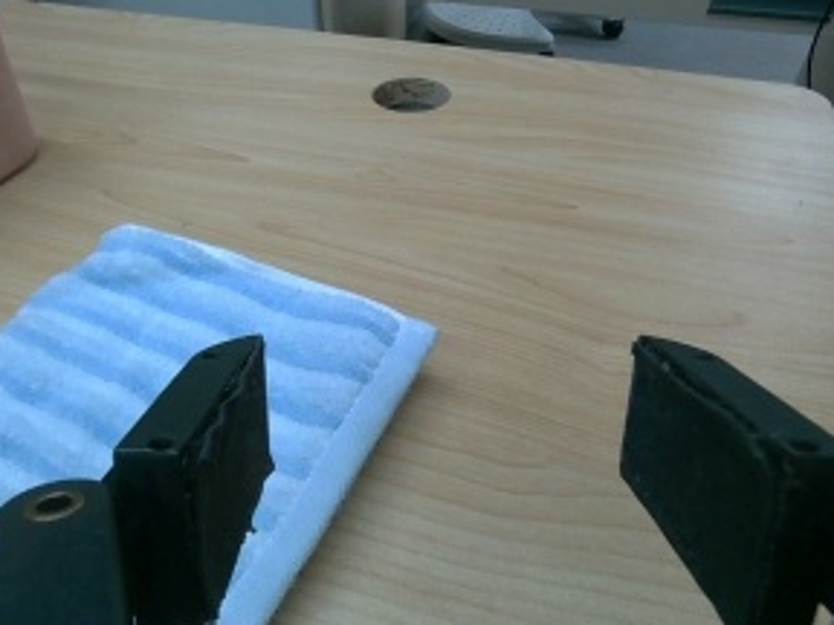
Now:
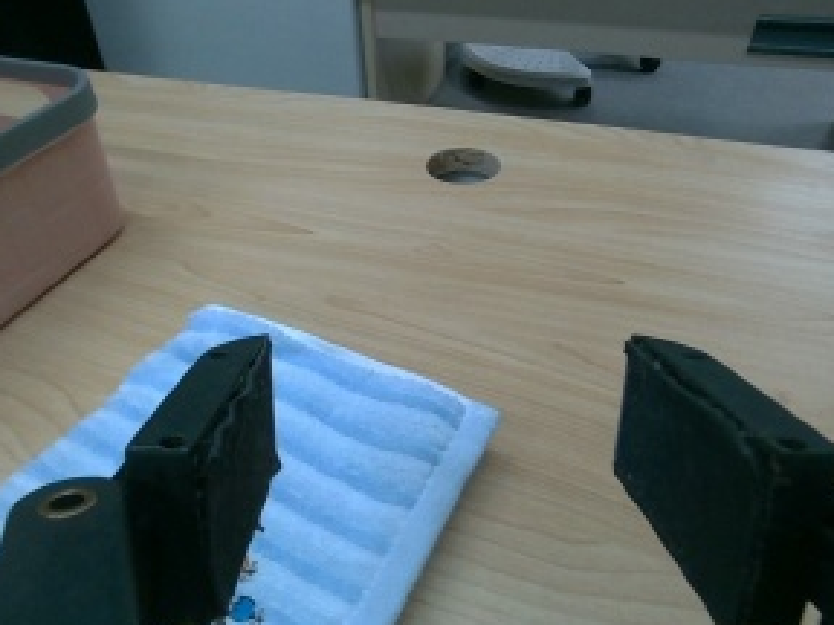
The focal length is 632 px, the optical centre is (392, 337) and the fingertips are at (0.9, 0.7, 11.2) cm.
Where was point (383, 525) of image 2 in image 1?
[304, 447]
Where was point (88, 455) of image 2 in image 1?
out of view
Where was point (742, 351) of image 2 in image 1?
[697, 273]
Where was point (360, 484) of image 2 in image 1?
[282, 407]
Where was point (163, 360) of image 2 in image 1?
[69, 282]
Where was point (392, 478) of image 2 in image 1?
[317, 398]
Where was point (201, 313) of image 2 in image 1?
[113, 234]
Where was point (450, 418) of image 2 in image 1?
[382, 334]
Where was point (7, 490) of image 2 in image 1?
out of view
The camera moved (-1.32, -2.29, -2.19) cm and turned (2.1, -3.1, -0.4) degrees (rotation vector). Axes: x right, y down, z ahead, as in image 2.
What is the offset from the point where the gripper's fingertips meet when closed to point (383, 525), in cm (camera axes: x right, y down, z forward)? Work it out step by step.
In image 1: (304, 447)
Lens distortion: small
Corrected for the turn = (304, 447) rotated by (-2.1, 3.1, 0.4) degrees = (337, 470)
Disparity in y = 470 − 525 = -55 px
Pixels from centre = 470 − 337 = 133 px
Depth = (focal length × move down − pixels from centre × move ahead) ÷ disparity = (632 × (-2.29) − 133 × (-2.19)) ÷ (-55) = (-1447.28 − (-291.27)) ÷ (-55) = -1156.01 ÷ (-55) = 21.0 cm
Right of the camera = (x − centre x) × depth ÷ focal length = (383 − 392) × 21.0 ÷ 632 = -0.3 cm
Down from the camera = (y − centre y) × depth ÷ focal length = (525 − 337) × 21.0 ÷ 632 = 6.2 cm
From the fingertips = (right, down, depth) − fingertips = (-0.3, 6.2, 21.0) − (0.9, 0.7, 11.2) = (-1.2, 5.5, 9.8) cm
Is that point where the fingertips would close? no
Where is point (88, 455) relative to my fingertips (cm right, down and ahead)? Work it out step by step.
In image 1: out of view, so can't triangulate
Depth by eye ≈ 23.5 cm
Right of the camera = (x − centre x) × depth ÷ focal length = (88 − 392) × 23.5 ÷ 632 = -11.3 cm
Down from the camera = (y − centre y) × depth ÷ focal length = (455 − 337) × 23.5 ÷ 632 = 4.4 cm
From the fingertips = (right, down, depth) − fingertips = (-11.3, 4.4, 23.5) − (0.9, 0.7, 11.2) = (-12.2, 3.7, 12.3) cm
Is that point where the fingertips would close? no
